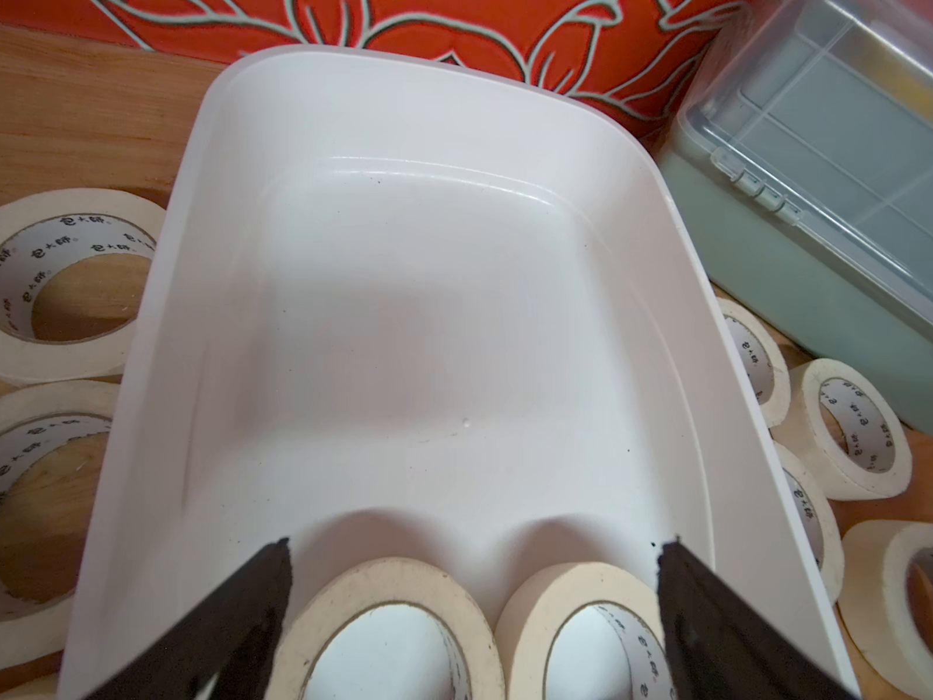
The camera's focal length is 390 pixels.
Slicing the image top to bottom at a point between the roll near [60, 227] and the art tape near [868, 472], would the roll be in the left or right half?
Left.
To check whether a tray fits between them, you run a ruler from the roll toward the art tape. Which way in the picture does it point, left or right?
Right.
